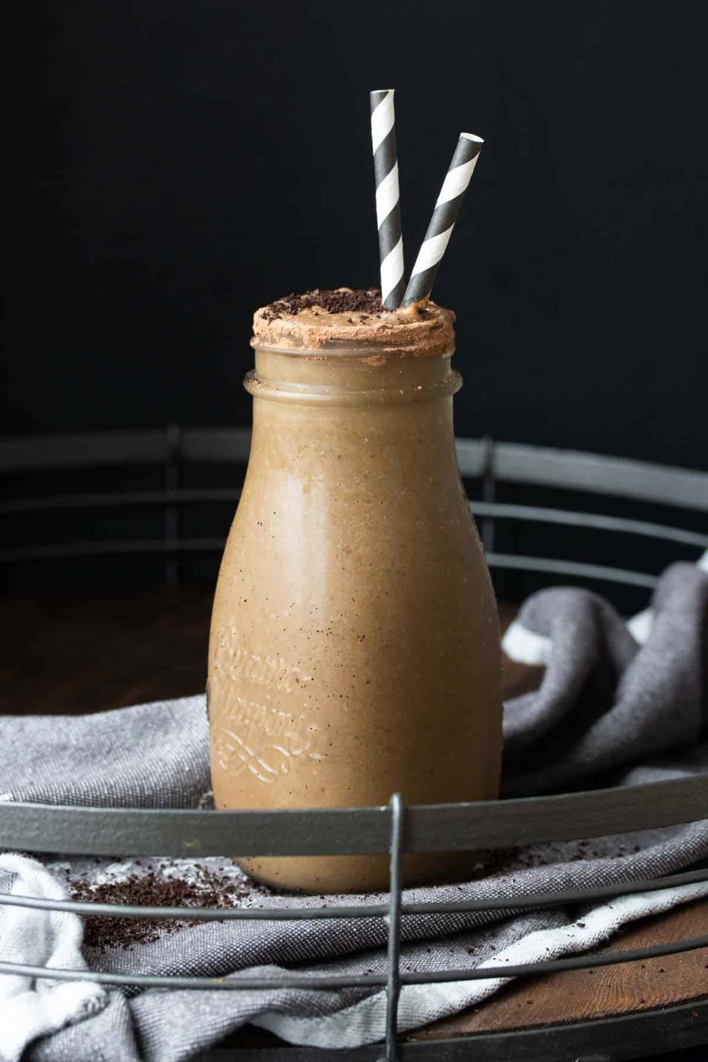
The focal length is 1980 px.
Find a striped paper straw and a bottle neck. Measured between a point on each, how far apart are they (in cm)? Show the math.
Striped paper straw: at (387, 199), depth ~ 48.6 cm
Bottle neck: at (350, 377), depth ~ 47.5 cm
Offset across the image ~ 4.6 cm
Depth offset = 48.6 - 47.5 = 1.1 cm
Total distance = sqrt(offset across the image**2 + depth offset**2) = sqrt(4.6**2 + 1.1**2) = 4.7 cm
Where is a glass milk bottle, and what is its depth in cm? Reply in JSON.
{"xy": [351, 593], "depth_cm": 48.5}
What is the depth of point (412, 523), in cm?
48.8
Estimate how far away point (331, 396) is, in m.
0.477
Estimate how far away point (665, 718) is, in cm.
61.0
